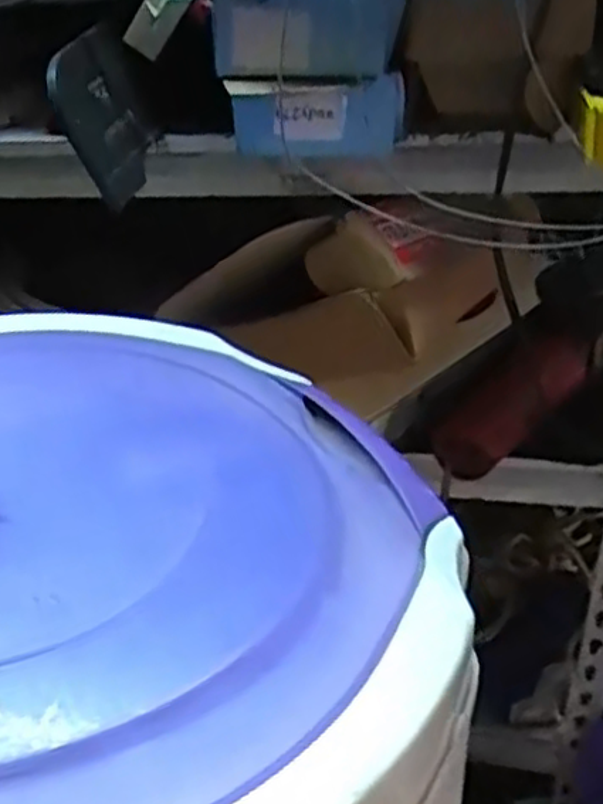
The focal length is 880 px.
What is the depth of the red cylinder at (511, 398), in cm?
76.8
